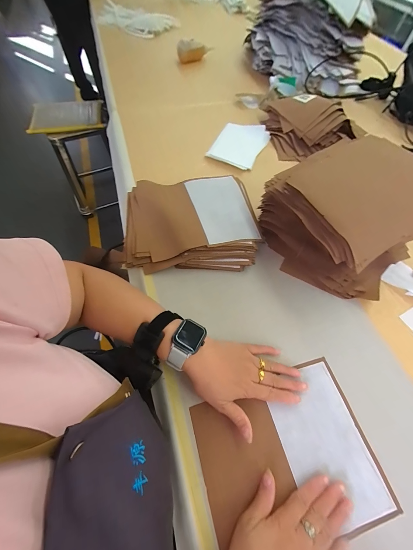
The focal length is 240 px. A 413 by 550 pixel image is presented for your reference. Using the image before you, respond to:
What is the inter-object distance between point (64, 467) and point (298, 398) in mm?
296

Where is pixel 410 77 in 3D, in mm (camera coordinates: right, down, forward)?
(641, -621, 742)

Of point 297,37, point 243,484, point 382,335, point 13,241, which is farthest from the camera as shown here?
point 297,37

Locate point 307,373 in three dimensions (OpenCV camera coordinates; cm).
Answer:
(15.6, 15.3, 36.6)

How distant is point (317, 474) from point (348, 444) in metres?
0.061

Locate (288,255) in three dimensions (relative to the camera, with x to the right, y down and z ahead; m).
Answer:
(0.161, -0.039, 0.466)

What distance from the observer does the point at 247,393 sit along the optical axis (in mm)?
329

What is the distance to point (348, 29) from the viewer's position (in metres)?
0.710

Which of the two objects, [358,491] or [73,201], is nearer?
[358,491]

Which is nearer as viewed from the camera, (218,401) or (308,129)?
(218,401)

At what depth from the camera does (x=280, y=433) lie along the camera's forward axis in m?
0.323

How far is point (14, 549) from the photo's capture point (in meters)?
0.132

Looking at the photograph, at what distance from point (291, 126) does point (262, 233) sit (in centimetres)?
37.4

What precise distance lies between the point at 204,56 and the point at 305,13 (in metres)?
0.343

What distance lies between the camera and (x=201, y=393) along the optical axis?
1.053ft

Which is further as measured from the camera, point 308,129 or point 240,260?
point 308,129

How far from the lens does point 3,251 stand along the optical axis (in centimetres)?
20.5

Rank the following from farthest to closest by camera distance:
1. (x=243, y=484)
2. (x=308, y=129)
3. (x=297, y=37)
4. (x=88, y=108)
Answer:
(x=88, y=108) > (x=297, y=37) > (x=308, y=129) > (x=243, y=484)

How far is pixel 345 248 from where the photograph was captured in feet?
1.137

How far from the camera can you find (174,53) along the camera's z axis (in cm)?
85.6

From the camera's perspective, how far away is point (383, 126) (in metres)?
0.726

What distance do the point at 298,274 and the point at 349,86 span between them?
776 millimetres

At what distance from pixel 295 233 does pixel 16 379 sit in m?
0.437
